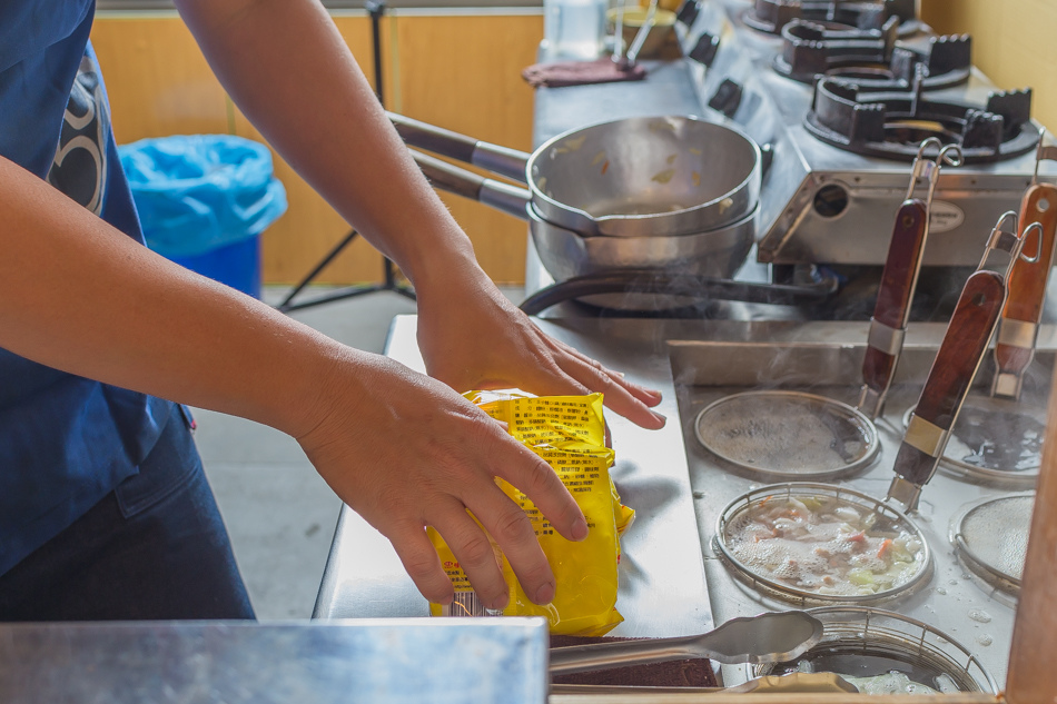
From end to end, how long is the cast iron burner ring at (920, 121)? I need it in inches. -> 9 inches
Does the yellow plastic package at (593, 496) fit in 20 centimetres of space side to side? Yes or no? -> Yes
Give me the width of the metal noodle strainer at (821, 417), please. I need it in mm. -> 124 millimetres
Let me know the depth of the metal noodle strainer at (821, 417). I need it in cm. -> 111 centimetres
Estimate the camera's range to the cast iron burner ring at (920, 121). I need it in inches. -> 54 inches
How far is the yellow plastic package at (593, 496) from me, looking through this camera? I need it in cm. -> 85 centimetres
